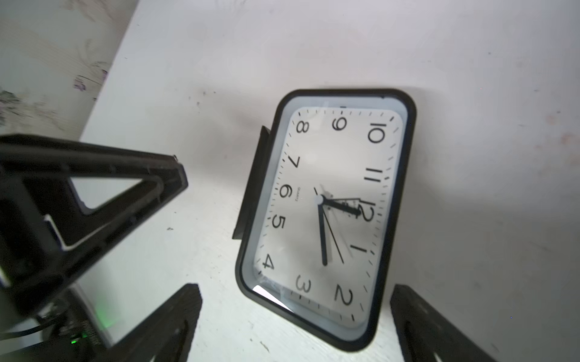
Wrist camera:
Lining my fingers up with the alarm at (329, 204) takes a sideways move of 2.5 centimetres to the right.
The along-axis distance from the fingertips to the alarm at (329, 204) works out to 5.5 centimetres.
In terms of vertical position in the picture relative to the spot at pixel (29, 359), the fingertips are further up.
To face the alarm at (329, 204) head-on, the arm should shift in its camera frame up.
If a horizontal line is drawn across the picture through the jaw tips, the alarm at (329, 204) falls above it.
